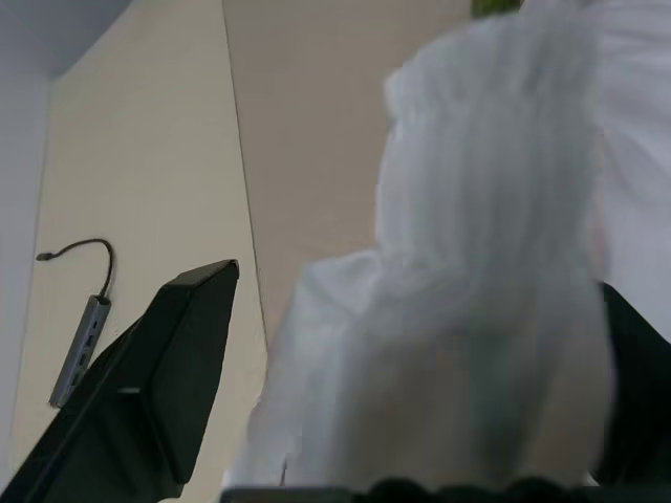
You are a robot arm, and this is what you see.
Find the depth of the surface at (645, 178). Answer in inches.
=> ~8.1 inches
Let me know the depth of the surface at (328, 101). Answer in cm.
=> ~36.4 centimeters
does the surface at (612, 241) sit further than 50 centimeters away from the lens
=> nope
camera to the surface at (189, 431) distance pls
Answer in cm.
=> ~7.3 centimeters
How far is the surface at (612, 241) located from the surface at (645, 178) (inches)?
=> ~1.4 inches
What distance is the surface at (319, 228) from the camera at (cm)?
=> ~33.2 centimeters
